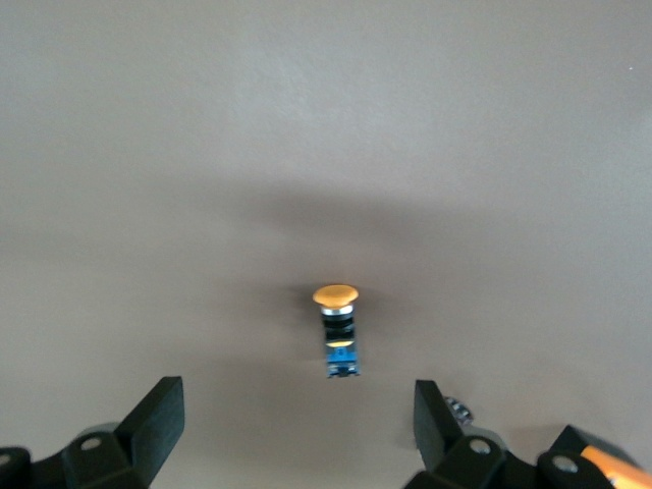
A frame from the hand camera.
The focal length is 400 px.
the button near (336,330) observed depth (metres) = 0.35
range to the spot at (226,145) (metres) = 0.34
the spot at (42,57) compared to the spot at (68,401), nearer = spot at (42,57)
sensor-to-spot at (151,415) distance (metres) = 0.12
